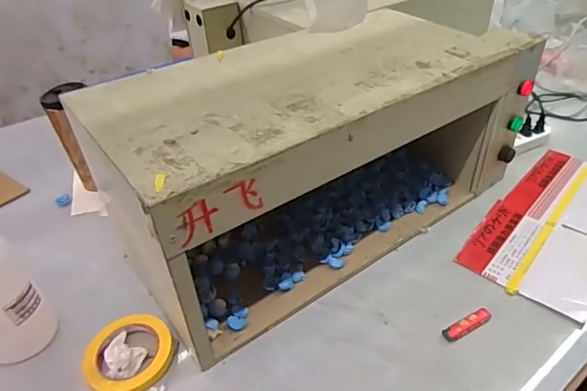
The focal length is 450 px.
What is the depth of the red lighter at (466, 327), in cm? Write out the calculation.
Edge pixels: (444, 338), (489, 311)
Actual span ≈ 7.4 cm
Span in pixels = √((489 − 444)² + (338 − 311)²) = 52 px
Distance = focal length × actual span ÷ span in pixels = 450 × 7.4 ÷ 52 = 64.0 cm
